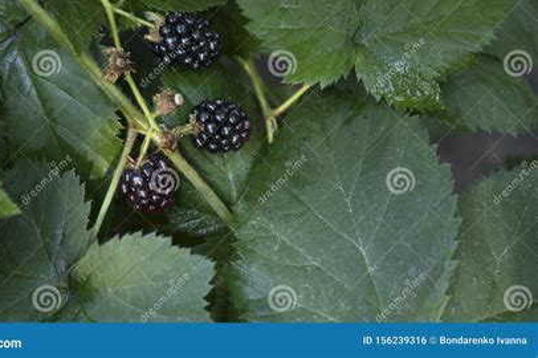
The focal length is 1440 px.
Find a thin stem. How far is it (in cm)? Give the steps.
Location: (115, 179)
Edges: (94, 234), (133, 130)
Size in the image = √((133 - 94)² + (234 - 130)²) = 111 px
True size ≈ 3.5 cm
Depth = focal length · true size / size in the image = 1440 · 3.5 / 111 = 45.4 cm
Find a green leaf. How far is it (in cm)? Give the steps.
Location: (346, 219)
Edges: (280, 320), (412, 118)
Size in the image = √((412 - 280)² + (320 - 118)²) = 241 px
True size ≈ 7.8 cm
Depth = focal length · true size / size in the image = 1440 · 7.8 / 241 = 46.6 cm
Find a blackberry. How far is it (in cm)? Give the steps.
Location: (187, 41)
Edges: (159, 33), (219, 51)
Size in the image = √((219 - 159)² + (51 - 33)²) = 63 px
True size ≈ 2.0 cm
Depth = focal length · true size / size in the image = 1440 · 2.0 / 63 = 45.7 cm
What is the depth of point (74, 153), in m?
0.469
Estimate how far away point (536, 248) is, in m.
0.476
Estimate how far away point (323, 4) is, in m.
0.470
